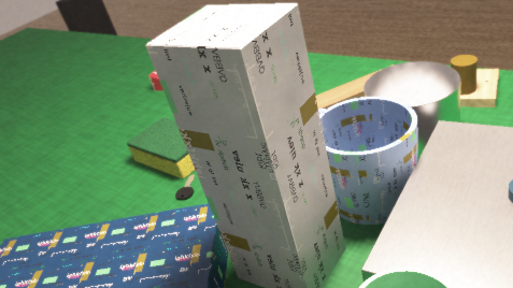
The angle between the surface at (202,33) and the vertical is 90°.
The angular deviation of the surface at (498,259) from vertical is 90°.
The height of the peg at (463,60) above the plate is 3.9 cm.
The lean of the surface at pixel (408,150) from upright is 2°.
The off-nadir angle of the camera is 58°.
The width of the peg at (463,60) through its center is 3.0 cm.
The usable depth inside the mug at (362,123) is 8.6 cm.
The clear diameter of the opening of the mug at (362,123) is 8.9 cm.
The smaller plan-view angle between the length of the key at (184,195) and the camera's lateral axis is 78°.
